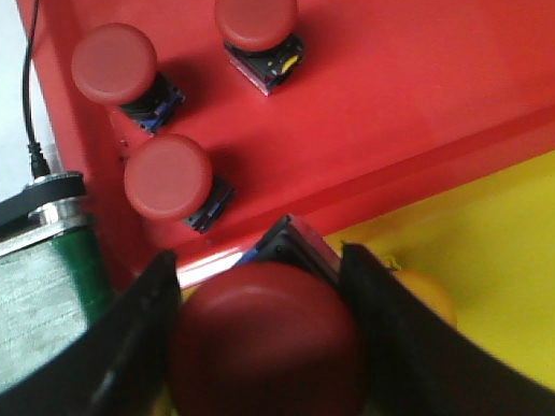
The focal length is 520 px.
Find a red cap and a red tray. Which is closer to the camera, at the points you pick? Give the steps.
Red cap: at (255, 2), depth ≈ 24.1 cm
Red tray: at (451, 15), depth ≈ 31.3 cm
Depths: 24.1 < 31.3
Answer: red cap
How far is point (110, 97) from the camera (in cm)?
23.6
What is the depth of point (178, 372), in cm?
9.0
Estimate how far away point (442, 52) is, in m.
0.308
